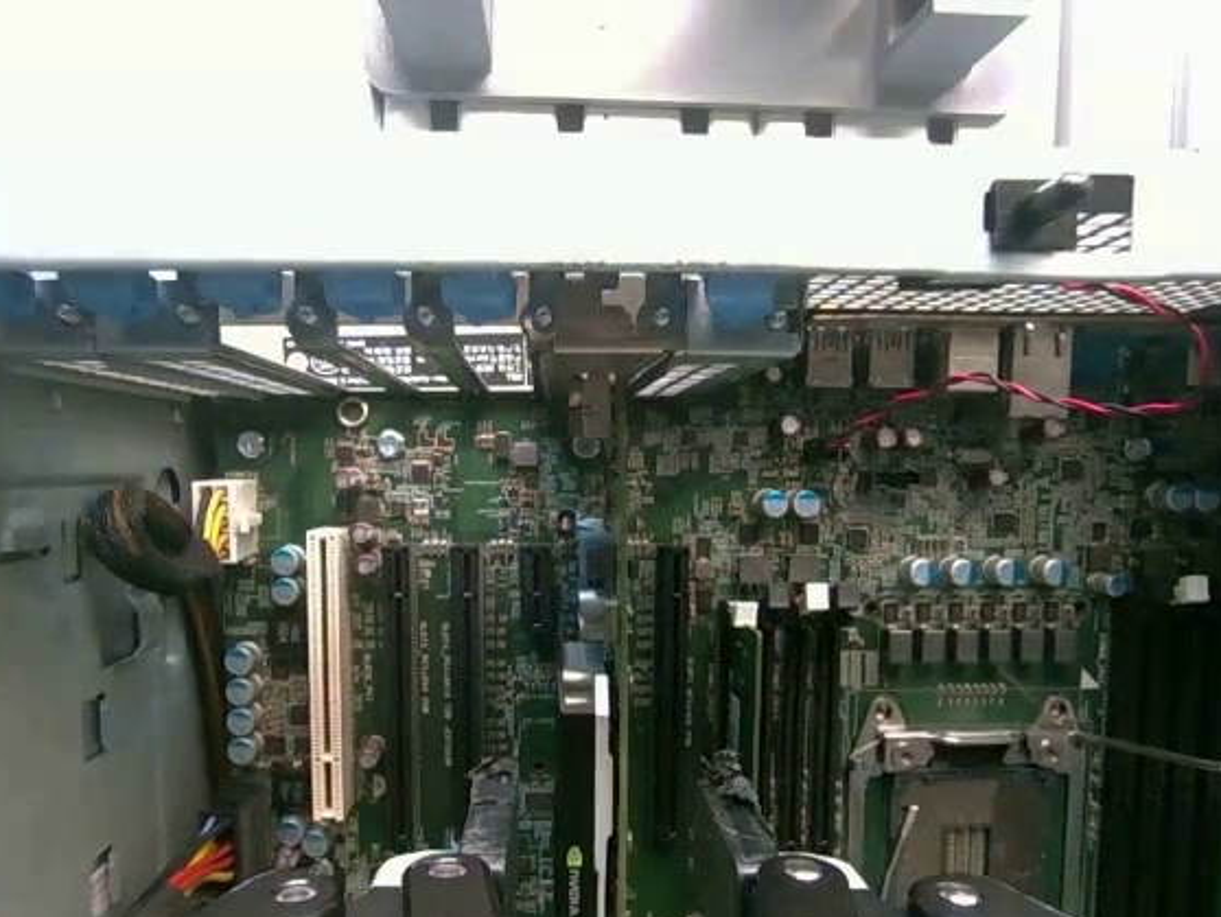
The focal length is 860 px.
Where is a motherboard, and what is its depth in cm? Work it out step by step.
Position in the image: (810, 602)
Edges: (230, 703), (1106, 661)
Size in pixels = √((1106 − 230)² + (703 − 661)²) = 877 px
Real size ≈ 27.0 cm
Distance = focal length × real size ÷ size in pixels = 860 × 27.0 ÷ 877 = 26.5 cm
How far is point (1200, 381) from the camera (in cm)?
24.0
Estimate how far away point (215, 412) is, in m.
0.25
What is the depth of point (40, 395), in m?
0.18
